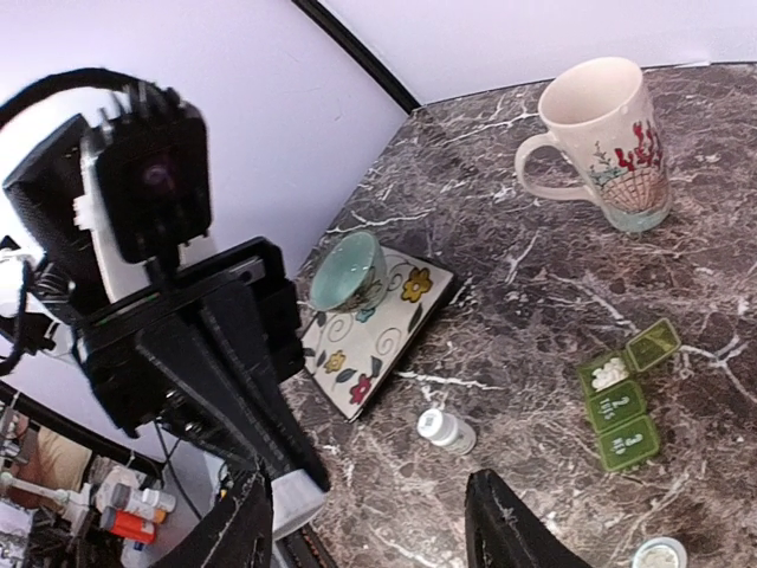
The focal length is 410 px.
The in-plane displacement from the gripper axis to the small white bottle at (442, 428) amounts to 6.0 cm right and 14.9 cm down.
